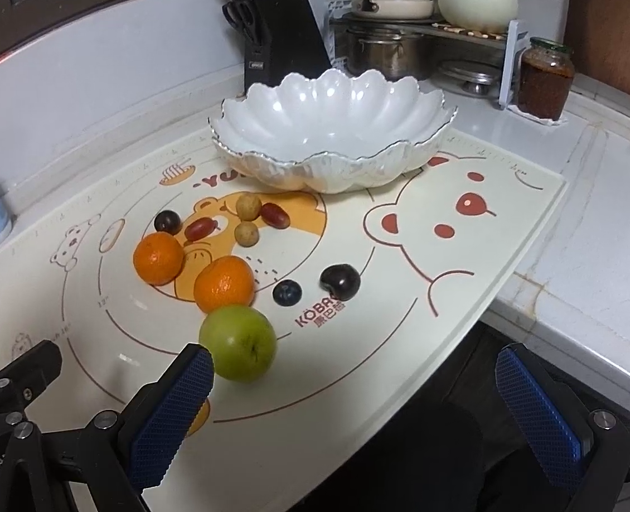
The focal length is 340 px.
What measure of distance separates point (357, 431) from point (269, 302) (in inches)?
4.71

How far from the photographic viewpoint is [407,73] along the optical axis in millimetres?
613

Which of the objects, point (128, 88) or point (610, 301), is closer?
point (610, 301)

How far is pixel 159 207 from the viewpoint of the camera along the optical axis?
14.66 inches

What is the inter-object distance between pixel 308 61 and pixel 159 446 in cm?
65.1

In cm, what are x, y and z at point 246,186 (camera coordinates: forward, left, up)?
(38.2, 7.9, 7.8)

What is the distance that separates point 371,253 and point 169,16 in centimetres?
54.6

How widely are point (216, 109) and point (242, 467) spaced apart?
59.2cm

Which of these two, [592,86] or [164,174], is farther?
[592,86]

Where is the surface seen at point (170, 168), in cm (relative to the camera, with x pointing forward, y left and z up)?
(43.7, 20.3, 11.8)

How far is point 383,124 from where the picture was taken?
0.444 metres

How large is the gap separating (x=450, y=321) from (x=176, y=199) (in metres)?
0.320

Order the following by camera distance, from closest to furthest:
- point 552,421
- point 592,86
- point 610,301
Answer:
point 552,421 → point 610,301 → point 592,86

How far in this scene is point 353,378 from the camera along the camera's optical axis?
0.691ft

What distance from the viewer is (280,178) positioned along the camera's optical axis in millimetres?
306

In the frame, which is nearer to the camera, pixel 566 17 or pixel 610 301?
pixel 610 301

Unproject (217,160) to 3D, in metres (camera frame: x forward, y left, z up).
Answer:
(0.435, 0.133, 0.125)

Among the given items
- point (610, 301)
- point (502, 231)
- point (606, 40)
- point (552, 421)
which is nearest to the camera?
point (552, 421)

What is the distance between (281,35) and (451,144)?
350 mm

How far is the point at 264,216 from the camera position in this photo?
0.322m

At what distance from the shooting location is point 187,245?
31.8 centimetres

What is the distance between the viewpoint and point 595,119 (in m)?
0.486

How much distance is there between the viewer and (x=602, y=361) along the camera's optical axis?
0.608 ft
